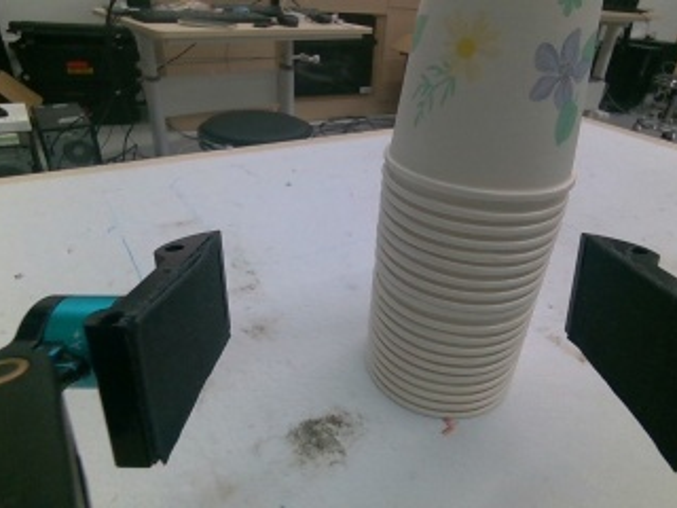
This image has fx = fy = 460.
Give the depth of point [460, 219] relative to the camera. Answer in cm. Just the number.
15.5
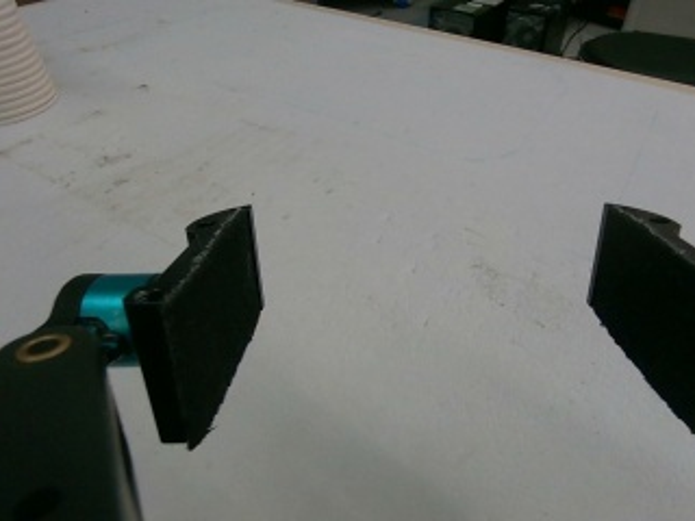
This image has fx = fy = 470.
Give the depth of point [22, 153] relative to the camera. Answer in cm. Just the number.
32.8
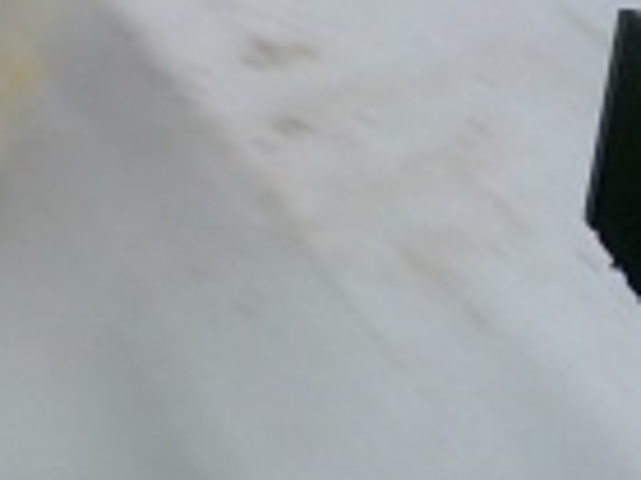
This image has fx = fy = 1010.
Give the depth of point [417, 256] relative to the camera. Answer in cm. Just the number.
25.2
